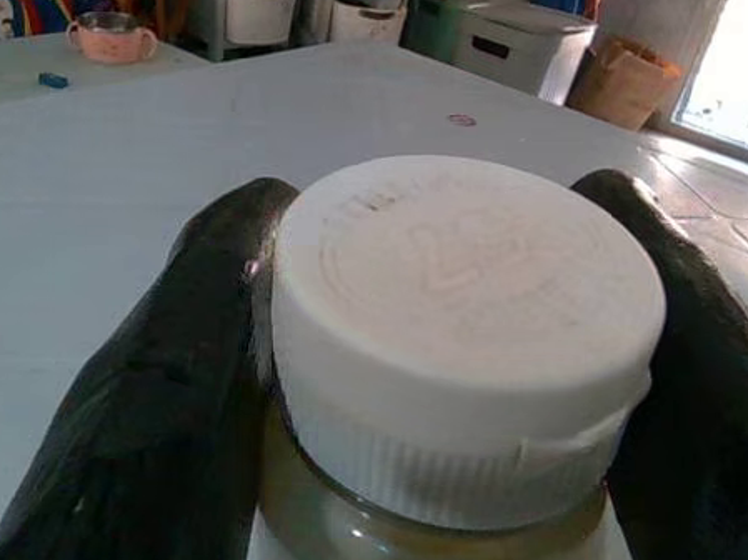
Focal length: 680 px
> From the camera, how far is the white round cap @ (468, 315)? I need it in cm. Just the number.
5.9
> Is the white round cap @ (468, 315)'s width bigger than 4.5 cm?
No.
